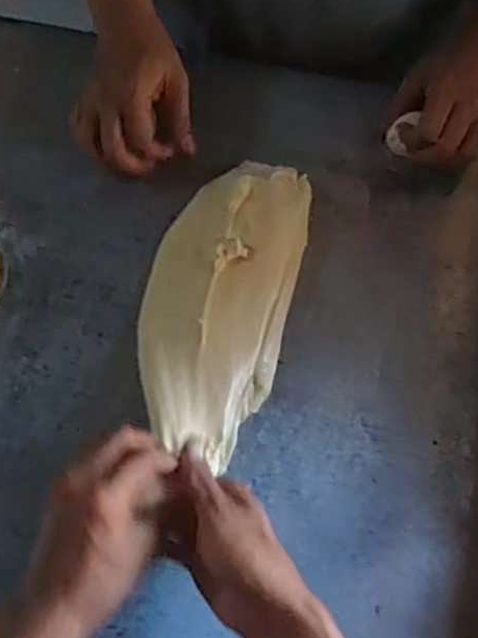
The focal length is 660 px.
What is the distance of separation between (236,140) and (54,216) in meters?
0.19

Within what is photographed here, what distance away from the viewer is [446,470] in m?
0.54

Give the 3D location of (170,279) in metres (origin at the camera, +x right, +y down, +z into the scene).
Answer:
(-0.061, -0.035, 0.578)

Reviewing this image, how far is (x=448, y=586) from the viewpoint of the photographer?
0.52 metres

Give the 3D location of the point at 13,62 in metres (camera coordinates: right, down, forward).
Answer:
(-0.227, -0.258, 0.652)

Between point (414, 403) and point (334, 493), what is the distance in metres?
0.10

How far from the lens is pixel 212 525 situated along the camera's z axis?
0.41m

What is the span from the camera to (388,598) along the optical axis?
0.51 meters

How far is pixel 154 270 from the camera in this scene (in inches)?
23.09

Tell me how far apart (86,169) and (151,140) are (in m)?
0.07

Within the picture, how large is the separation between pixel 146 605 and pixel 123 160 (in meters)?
0.37

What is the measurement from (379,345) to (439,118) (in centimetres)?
21.7

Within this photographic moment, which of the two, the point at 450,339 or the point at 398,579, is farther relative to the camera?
the point at 450,339

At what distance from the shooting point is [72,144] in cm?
62.3

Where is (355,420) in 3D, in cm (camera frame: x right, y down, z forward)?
(9.7, 8.5, 55.4)

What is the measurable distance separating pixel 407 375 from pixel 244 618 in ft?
0.85

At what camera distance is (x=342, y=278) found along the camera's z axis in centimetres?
59.5

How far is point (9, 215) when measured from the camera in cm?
59.9

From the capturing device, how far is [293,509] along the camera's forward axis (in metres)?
0.52
